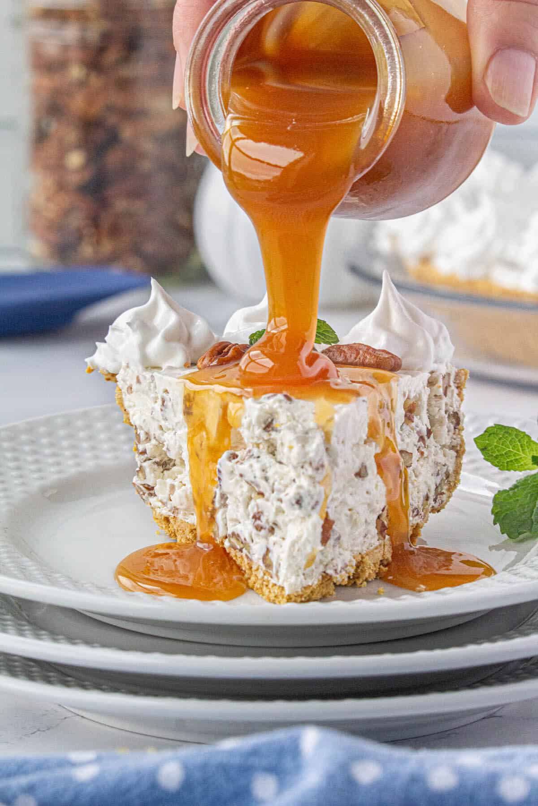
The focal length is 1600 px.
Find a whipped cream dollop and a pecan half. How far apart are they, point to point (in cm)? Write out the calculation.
Whipped cream dollop: at (154, 336), depth ≈ 48.4 cm
Pecan half: at (363, 357), depth ≈ 46.8 cm
Difference in the image plane ≈ 6.3 cm
Depth difference = 48.4 - 46.8 = 1.6 cm
Total distance = √(difference in the image plane² + depth difference²) = √(6.3² + 1.6²) = 6.5 cm
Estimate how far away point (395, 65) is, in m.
0.416
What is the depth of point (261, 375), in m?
0.439
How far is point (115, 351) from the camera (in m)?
0.496
